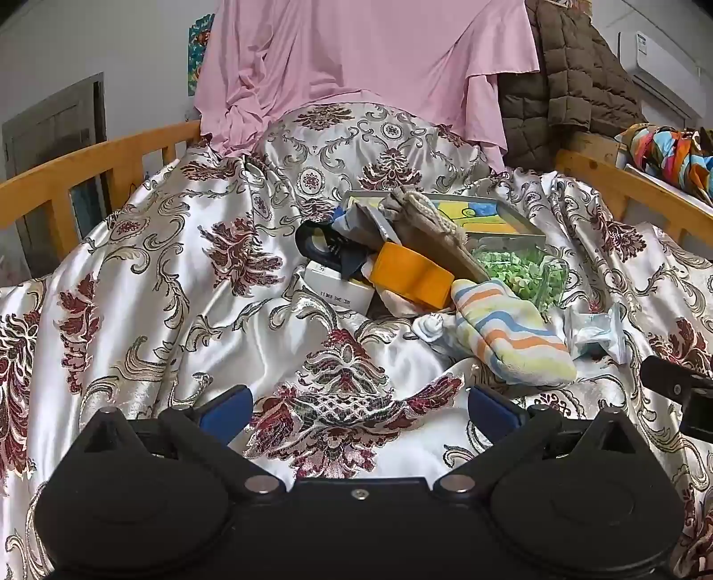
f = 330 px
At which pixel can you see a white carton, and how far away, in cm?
(338, 285), 34.8 centimeters
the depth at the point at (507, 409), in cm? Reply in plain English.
It's roughly 10.3 centimeters from the lens.
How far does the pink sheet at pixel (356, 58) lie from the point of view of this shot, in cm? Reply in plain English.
Approximately 97.6 centimeters.
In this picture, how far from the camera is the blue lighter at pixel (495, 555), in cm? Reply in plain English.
I don't see any blue lighter in this image.
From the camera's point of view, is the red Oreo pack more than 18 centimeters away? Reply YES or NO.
I don't see a red Oreo pack.
